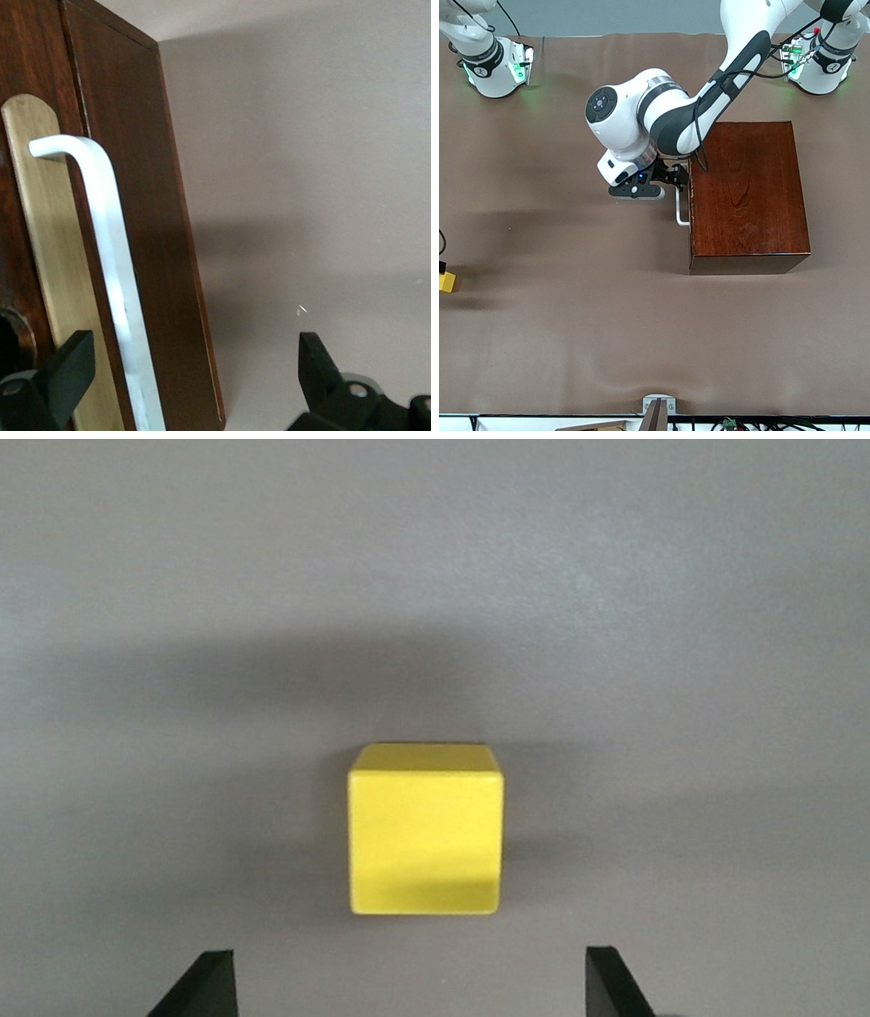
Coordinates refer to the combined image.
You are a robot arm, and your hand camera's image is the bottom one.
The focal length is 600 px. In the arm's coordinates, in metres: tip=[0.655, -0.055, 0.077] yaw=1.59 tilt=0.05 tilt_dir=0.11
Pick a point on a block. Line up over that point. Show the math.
Block: at (425, 829)
Going straight down, the gripper lands at: (415, 901)
Gap right in the picture ≈ 0.002 m
Gap up in the picture ≈ 0.026 m
Picture right, in the arm's axes = (cos(yaw), sin(yaw)) = (cos(1.59), sin(1.59)) = (-0.019, 1.000)
Picture up, in the arm's axes = (-sin(yaw), cos(yaw)) = (-1.000, -0.019)
Move = gap right · picture right + gap up · picture up = 0.002 · (-0.019, 1.000) + 0.026 · (-1.000, -0.019) = (-0.026, 0.002) m
Goal = tip + move = (0.655, -0.055) + (-0.026, 0.002) = (0.629, -0.053) m
Length of the move = √((-0.026)² + 0.002²) = 0.026 m
Lined up before the move (within 0.02 m)? 0.026 ≥ 0.02, so no
